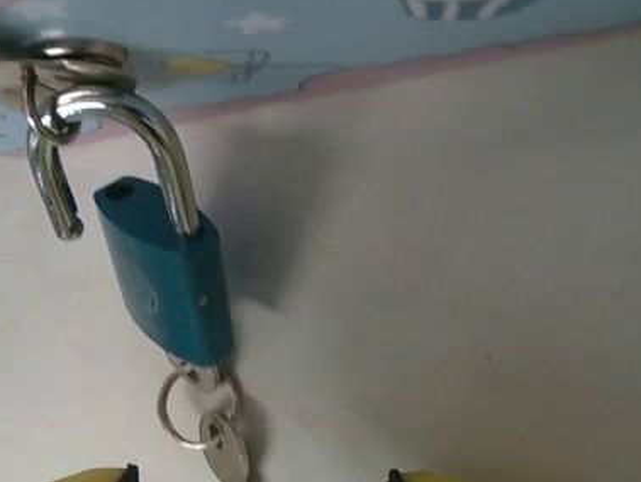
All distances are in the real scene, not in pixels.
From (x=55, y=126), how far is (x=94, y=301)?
62 mm

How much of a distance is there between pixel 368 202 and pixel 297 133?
18mm

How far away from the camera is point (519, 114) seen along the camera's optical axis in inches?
3.67

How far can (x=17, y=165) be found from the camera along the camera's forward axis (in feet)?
0.51

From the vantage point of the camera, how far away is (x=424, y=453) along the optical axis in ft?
0.33

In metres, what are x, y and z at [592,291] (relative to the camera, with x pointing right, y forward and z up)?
(0.034, 0.088, -0.006)

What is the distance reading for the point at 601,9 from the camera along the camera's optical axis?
0.262 ft

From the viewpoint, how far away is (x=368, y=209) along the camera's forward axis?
10.5 cm

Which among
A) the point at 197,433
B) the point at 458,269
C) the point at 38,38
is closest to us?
the point at 38,38

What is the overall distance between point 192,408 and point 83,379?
3.3 cm

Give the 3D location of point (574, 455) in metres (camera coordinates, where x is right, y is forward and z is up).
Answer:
(0.033, 0.088, -0.028)

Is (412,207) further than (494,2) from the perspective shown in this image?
Yes

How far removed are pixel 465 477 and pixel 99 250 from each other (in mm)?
87

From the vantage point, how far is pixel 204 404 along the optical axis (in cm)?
12.1

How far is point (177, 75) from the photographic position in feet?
0.31

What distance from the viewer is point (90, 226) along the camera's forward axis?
0.14 m

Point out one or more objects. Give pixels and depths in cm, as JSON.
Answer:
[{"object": "padlock", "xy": [170, 274], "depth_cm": 9.7}]

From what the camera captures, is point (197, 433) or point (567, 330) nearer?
point (567, 330)
